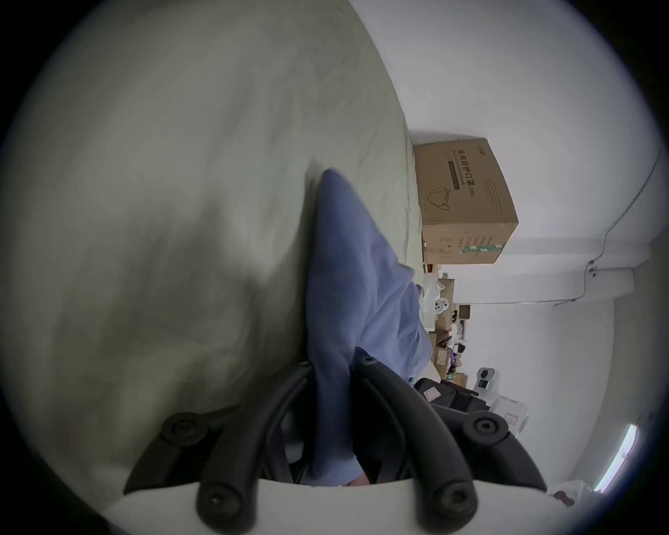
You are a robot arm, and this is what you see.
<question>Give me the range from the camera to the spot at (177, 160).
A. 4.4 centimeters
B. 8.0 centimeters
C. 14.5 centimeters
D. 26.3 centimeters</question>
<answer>A</answer>
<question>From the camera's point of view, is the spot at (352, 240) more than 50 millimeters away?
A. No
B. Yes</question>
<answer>B</answer>
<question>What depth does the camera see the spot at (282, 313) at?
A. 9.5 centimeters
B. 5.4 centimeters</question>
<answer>A</answer>
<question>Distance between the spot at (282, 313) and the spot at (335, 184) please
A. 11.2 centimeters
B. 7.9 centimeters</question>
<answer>B</answer>
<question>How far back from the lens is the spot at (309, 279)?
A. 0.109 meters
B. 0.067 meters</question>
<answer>A</answer>
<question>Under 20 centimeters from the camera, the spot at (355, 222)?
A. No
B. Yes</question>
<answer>B</answer>
